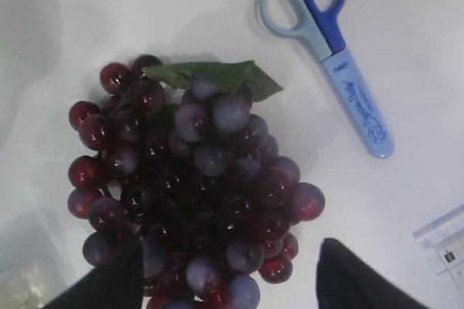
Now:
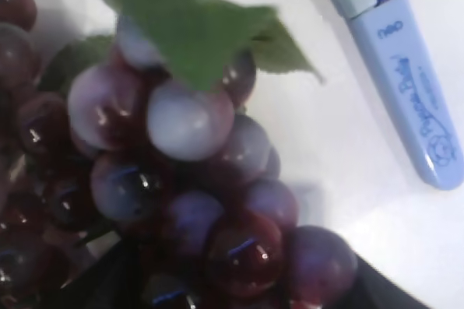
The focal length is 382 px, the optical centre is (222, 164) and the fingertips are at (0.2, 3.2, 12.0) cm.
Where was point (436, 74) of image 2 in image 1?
[370, 91]
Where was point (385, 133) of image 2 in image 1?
[344, 126]
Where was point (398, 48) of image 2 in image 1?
[346, 77]
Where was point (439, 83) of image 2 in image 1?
[372, 96]
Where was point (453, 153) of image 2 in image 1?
[384, 136]
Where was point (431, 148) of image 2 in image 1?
[370, 133]
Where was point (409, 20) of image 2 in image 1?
[351, 62]
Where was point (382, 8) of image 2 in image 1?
[335, 56]
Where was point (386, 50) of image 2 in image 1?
[338, 79]
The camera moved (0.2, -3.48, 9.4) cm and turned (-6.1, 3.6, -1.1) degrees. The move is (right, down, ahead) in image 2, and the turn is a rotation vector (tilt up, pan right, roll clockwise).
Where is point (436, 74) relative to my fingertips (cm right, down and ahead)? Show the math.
Same point in image 1: (370, 91)
Lens distortion: small
Without the rotation = (370, 91) rotated by (6.1, -3.6, 1.1) degrees = (348, 53)
Parallax in x = 348 - 436 = -88 px
Pixels from centre = 348 - 222 = 126 px
Depth = (focal length * move right - pixels from centre * move ahead) / parallax = (382 * 0.2 - 126 * 9.4) / (-88) = (76.4 - 1184.4) / (-88) = -1108 / (-88) = 12.6 cm
Right of the camera = (x - centre x) * depth / focal length = (436 - 222) * 12.6 / 382 = 7.1 cm
Down from the camera = (y - centre y) * depth / focal length = (74 - 164) * 12.6 / 382 = -3.0 cm
From the fingertips = (right, down, depth) - fingertips = (7.1, -3.0, 12.6) - (0.2, 3.2, 12.0) = (6.9, -6.2, 0.6) cm
Would the fingertips close on that exact spot? no
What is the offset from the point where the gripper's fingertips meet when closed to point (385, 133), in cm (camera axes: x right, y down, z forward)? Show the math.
Same point in image 1: (344, 126)
Lens distortion: small
Without the rotation = (344, 126) rotated by (6.1, -3.6, 1.1) degrees = (321, 88)
Parallax in x = 321 - 385 = -64 px
Pixels from centre = 321 - 222 = 99 px
Depth = (focal length * move right - pixels from centre * move ahead) / parallax = (382 * 0.2 - 99 * 9.4) / (-64) = (76.4 - 930.6) / (-64) = -854.2 / (-64) = 13.3 cm
Right of the camera = (x - centre x) * depth / focal length = (385 - 222) * 13.3 / 382 = 5.7 cm
Down from the camera = (y - centre y) * depth / focal length = (133 - 164) * 13.3 / 382 = -1.1 cm
From the fingertips = (right, down, depth) - fingertips = (5.7, -1.1, 13.3) - (0.2, 3.2, 12.0) = (5.5, -4.3, 1.3) cm
Would the fingertips close on that exact spot? no
